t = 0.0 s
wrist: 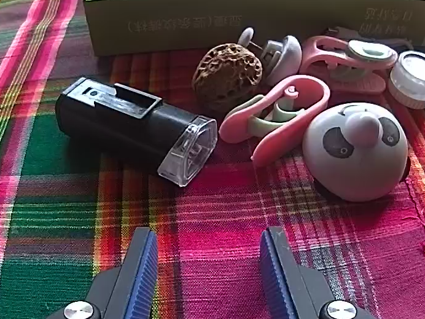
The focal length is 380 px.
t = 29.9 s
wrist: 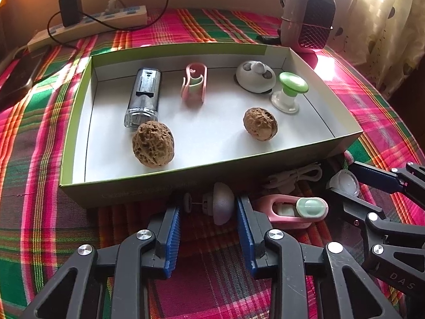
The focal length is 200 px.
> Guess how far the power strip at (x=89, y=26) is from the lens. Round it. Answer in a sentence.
The camera is separated from the power strip at (x=89, y=26) by 27 cm.
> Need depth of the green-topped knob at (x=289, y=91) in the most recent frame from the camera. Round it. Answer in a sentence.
In camera coordinates, the green-topped knob at (x=289, y=91) in the most recent frame has a depth of 18 cm.
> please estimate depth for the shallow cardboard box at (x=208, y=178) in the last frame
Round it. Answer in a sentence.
The distance from the camera to the shallow cardboard box at (x=208, y=178) in the last frame is 12 cm.
